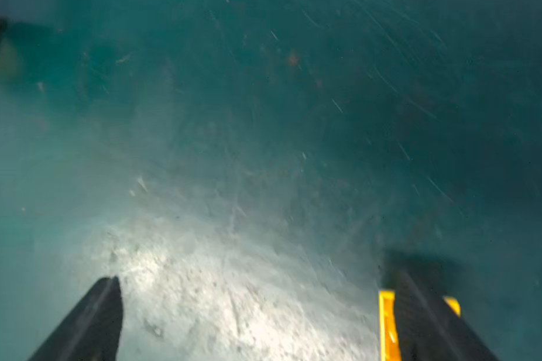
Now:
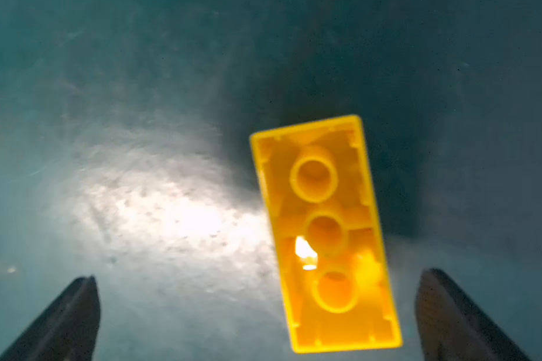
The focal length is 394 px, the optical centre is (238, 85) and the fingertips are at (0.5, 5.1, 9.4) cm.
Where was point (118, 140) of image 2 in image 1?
[265, 258]
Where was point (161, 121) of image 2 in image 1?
[301, 254]
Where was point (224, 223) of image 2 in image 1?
[333, 347]
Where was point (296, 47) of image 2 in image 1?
[411, 230]
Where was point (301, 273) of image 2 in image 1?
out of view
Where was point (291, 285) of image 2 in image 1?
out of view
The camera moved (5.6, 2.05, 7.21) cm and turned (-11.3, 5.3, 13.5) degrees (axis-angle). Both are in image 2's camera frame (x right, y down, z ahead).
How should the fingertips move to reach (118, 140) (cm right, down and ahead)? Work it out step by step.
Match in image 1: (265, 258)
Lens distortion: small
With the camera's turn undone = (265, 258) rotated by (11.3, -5.3, -13.5) degrees = (256, 166)
Disparity in x = 256 - 118 = 138 px
Pixels from centre = 256 - 238 = 18 px
Depth = (focal length × move right - pixels from centre × move ahead) / disparity = (394 × 5.6 - 18 × 7.21) / 138 = (2206.4 - 129.78) / 138 = 2076.62 / 138 = 15.0 cm
Right of the camera = (x - centre x) × depth / focal length = (118 - 238) × 15.0 / 394 = -4.6 cm
Down from the camera = (y - centre y) × depth / focal length = (140 - 85) × 15.0 / 394 = 2.1 cm
From the fingertips = (right, down, depth) - fingertips = (-4.6, 2.1, 15.0) - (0.5, 5.1, 9.4) = (-5.1, -3.0, 5.6) cm
Between the fingers? no
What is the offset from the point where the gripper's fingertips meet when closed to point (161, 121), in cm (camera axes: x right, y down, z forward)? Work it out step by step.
Match in image 1: (301, 254)
Lens distortion: small
With the camera's turn undone = (301, 254) rotated by (11.3, -5.3, -13.5) degrees = (288, 154)
Disparity in x = 288 - 161 = 127 px
Pixels from centre = 288 - 238 = 50 px
Depth = (focal length × move right - pixels from centre × move ahead) / disparity = (394 × 5.6 - 50 × 7.21) / 127 = (2206.4 - 360.5) / 127 = 1845.9 / 127 = 14.5 cm
Right of the camera = (x - centre x) × depth / focal length = (161 - 238) × 14.5 / 394 = -2.8 cm
Down from the camera = (y - centre y) × depth / focal length = (121 - 85) × 14.5 / 394 = 1.3 cm
From the fingertips = (right, down, depth) - fingertips = (-2.8, 1.3, 14.5) - (0.5, 5.1, 9.4) = (-3.3, -3.8, 5.1) cm
Between the fingers? no
